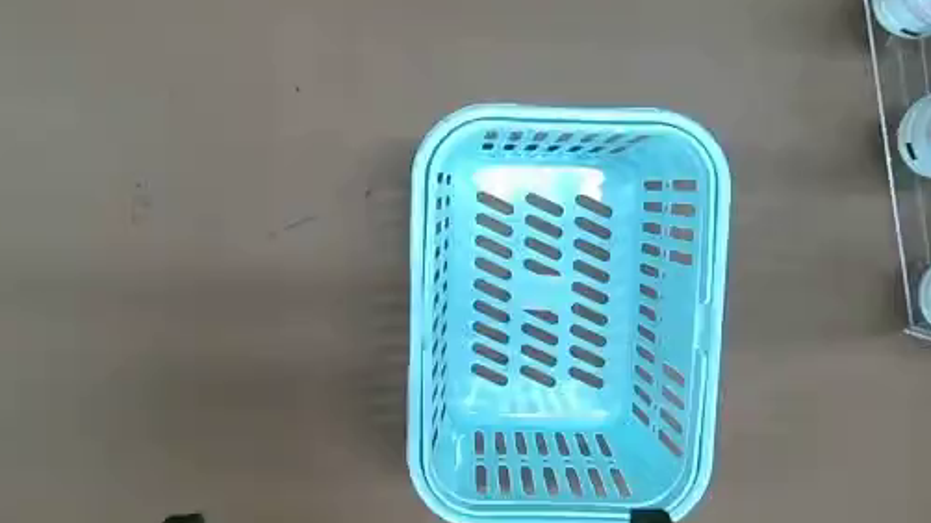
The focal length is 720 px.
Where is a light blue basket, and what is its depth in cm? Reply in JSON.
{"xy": [570, 229], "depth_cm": 59.9}
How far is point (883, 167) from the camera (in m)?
0.601
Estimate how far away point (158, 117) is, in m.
0.590
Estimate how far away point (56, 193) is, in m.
0.595
